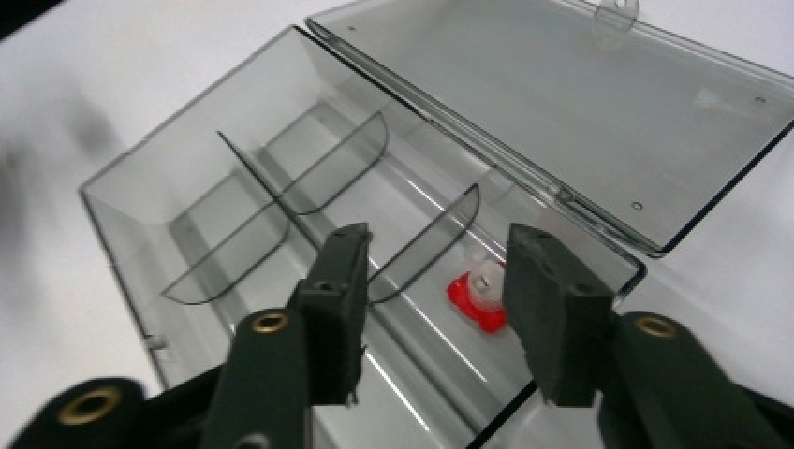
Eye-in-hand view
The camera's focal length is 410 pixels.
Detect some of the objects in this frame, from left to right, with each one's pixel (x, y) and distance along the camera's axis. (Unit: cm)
clear plastic box: [214, 219]; 20.7 cm
red plastic part: [457, 292]; 15.3 cm

